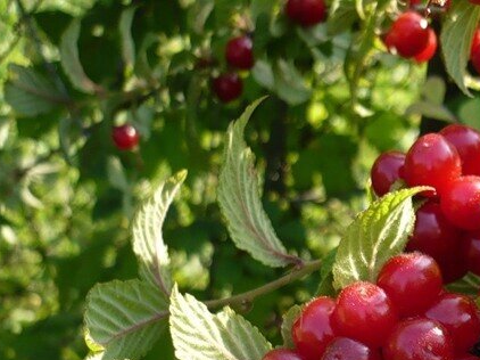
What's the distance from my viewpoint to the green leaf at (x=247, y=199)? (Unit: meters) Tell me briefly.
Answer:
Around 0.279 m.
